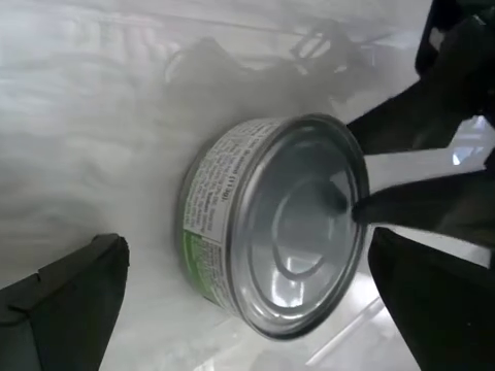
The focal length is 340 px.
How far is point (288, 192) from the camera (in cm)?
12.0
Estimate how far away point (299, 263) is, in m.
0.128
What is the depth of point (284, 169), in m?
0.117
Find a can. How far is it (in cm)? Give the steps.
Position in the image: (270, 236)
Opposite edges: (264, 335), (278, 119)
Span in pixels = sqrt((278 - 264)^2 + (335 - 119)^2) = 216 px
True span ≈ 7.7 cm
Depth = focal length * true span / span in pixels = 340 * 7.7 / 216 = 12.1 cm
